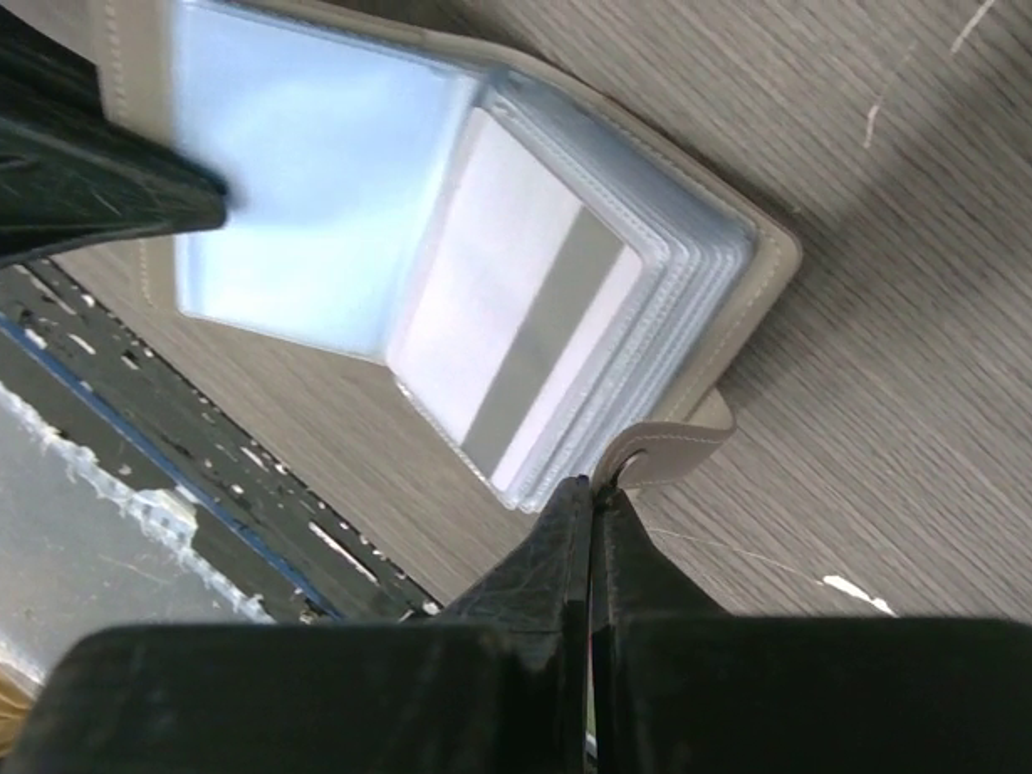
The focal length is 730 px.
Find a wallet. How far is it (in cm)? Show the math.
Pixel: (480, 239)
Edges: (96, 40), (718, 392)
Apparent size = √((718 − 96)² + (392 − 40)²) = 715 px
Physical size ≈ 14.9 cm
Distance from the camera = focal length × physical size / apparent size = 730 × 14.9 / 715 = 15.2 cm
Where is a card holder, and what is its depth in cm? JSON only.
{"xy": [661, 445], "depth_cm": 14.1}
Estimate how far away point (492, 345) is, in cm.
18.0
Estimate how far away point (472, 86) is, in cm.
15.4
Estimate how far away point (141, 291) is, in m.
0.270
